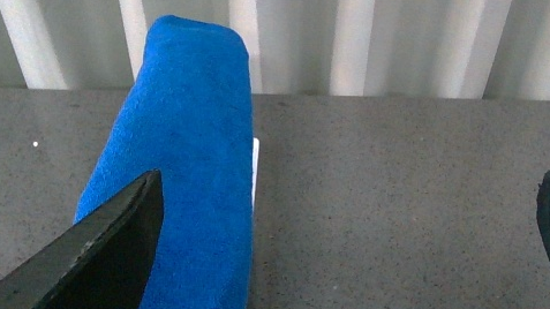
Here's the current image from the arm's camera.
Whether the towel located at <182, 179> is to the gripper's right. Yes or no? no
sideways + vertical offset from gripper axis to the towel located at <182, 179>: It's 0.088 m to the left and 0.131 m down in the gripper's frame.
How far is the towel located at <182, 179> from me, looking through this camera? Close to 0.303 m.
